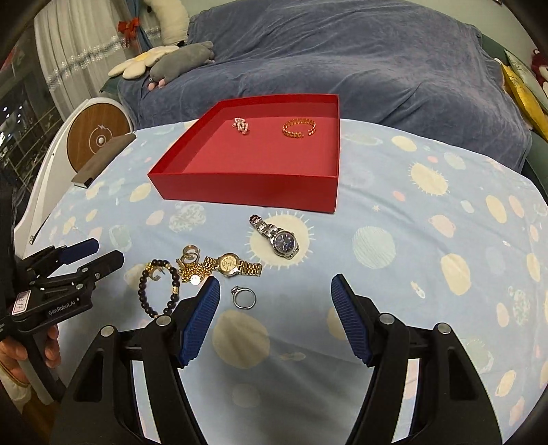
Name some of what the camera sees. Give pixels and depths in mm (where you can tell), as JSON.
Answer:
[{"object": "brown notebook", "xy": [103, 159], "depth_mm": 408}, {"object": "round wooden charger", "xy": [98, 137]}, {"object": "gold watch", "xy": [233, 264], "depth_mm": 189}, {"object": "silver watch", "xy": [276, 237], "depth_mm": 197}, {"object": "red tray", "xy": [247, 190], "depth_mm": 224}, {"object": "silver ring", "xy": [244, 297]}]

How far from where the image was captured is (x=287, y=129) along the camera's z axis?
0.34 metres

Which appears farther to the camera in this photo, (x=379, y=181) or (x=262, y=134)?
(x=262, y=134)

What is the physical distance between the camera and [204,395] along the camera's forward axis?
4.88 inches

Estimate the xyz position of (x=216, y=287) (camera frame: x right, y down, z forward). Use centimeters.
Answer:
(-3.2, 3.6, 11.0)

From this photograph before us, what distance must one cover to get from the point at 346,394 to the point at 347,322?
91mm

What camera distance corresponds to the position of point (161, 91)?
0.86 metres

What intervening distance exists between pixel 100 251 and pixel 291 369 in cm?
30.0

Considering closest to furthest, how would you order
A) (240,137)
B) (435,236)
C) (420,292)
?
(420,292) < (435,236) < (240,137)

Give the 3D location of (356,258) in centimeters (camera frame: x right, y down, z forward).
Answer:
(7.7, 3.4, 18.6)

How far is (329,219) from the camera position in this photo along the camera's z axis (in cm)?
21.8

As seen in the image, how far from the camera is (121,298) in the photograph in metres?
0.19

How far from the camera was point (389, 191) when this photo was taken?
0.23 meters

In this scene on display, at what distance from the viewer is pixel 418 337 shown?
0.208 feet

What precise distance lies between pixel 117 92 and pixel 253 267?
1.43 meters

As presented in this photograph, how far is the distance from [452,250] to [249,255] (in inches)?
8.80

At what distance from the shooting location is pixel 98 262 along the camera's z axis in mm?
137

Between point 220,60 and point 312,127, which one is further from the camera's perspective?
point 220,60
